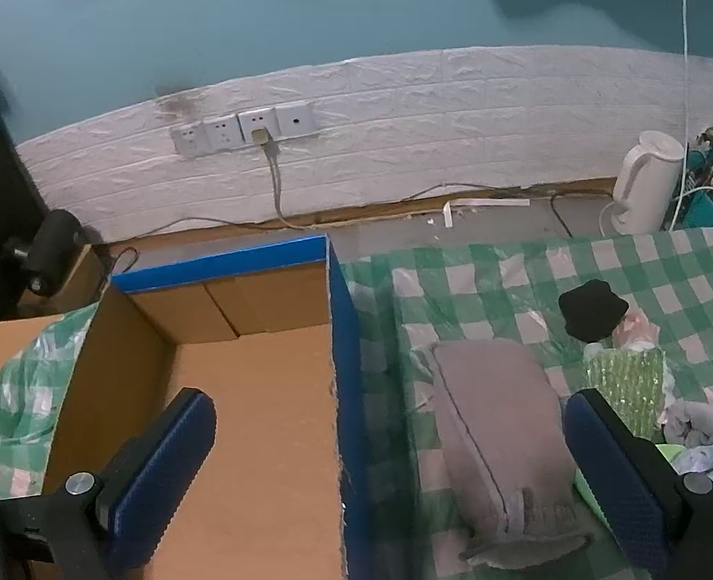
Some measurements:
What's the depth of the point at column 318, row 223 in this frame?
Around 108.1 cm.

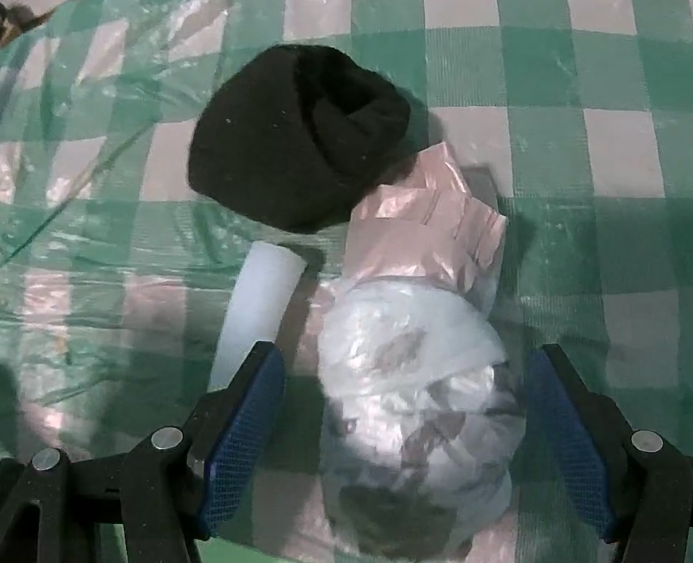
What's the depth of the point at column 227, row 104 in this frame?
Around 12.1 cm.

